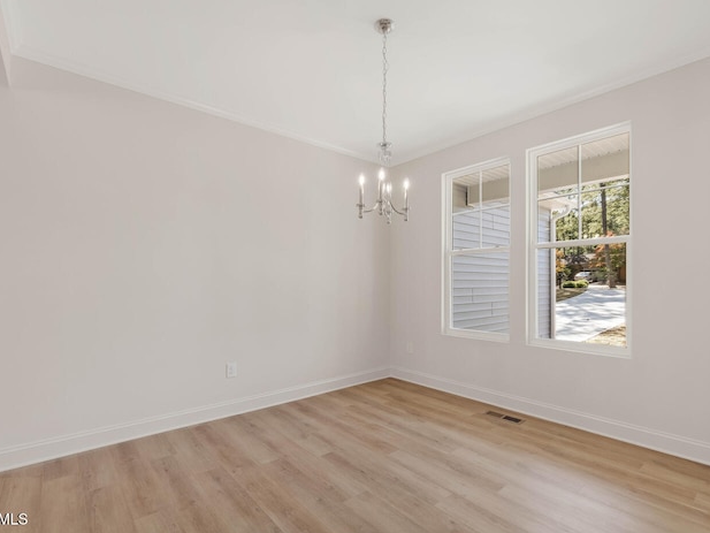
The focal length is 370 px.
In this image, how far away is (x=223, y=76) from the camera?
2939 millimetres

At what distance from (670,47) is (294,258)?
3.45m

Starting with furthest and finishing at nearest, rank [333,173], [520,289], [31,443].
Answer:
[333,173] > [520,289] > [31,443]

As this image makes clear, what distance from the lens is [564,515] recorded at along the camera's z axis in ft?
6.58

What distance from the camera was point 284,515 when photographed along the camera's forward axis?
201 cm

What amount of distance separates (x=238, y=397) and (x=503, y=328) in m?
2.72

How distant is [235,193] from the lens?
3.56 m

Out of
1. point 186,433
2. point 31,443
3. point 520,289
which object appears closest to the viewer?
point 31,443

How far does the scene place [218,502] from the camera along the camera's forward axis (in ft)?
6.95

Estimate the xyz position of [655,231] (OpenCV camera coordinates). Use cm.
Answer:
(226, -26, 282)

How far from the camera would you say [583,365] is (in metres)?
3.17

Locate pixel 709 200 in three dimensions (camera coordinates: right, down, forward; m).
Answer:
(2.45, -0.45, 2.59)

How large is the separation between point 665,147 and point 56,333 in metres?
4.64

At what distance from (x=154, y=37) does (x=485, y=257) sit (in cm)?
355

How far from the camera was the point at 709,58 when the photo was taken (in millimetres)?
2599

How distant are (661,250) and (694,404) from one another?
3.60 feet

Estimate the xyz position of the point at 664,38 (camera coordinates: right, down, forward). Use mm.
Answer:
(2048, -1507, 2484)

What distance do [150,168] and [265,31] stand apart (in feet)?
4.84

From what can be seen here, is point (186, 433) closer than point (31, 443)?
No

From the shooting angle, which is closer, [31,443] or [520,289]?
[31,443]

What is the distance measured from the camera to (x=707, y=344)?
2574 mm

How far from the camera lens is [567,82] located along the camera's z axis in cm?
302

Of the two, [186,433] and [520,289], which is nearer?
[186,433]
